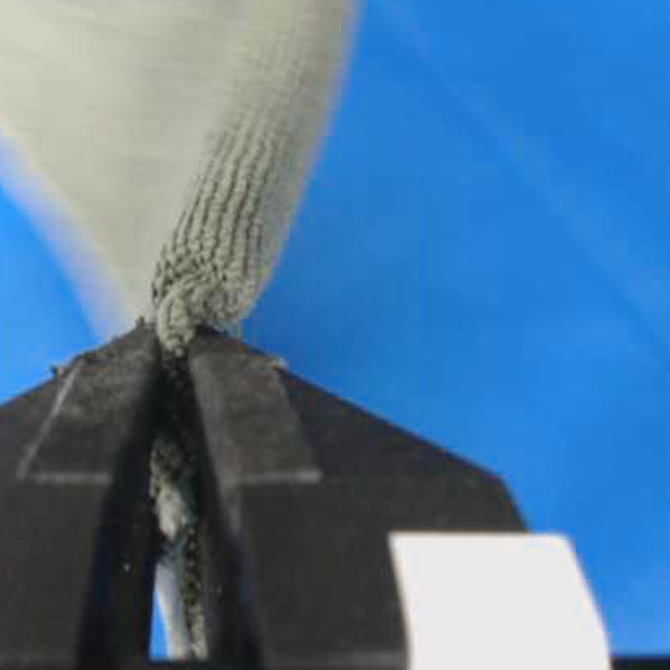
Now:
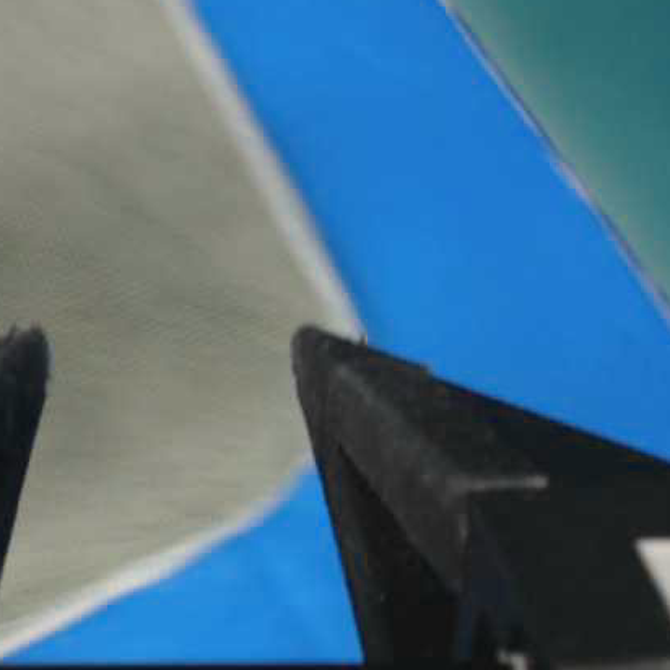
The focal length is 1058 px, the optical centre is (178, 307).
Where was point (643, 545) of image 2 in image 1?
on the gripper
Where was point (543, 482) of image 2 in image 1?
on the gripper
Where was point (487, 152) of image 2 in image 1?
out of view
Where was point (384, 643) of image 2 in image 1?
on the gripper
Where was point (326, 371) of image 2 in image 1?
on the gripper
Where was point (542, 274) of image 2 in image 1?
out of view
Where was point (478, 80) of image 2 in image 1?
out of view
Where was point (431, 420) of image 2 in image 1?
on the gripper
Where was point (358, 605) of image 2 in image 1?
on the gripper
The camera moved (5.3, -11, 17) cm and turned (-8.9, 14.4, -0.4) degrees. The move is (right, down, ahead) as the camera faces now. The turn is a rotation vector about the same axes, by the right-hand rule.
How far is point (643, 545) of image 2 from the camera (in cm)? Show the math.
In image 1: it moves with the camera, so can't triangulate
Depth ≈ 7.8 cm
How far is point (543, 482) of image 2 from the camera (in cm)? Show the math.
In image 1: it moves with the camera, so can't triangulate
Depth ≈ 8.7 cm
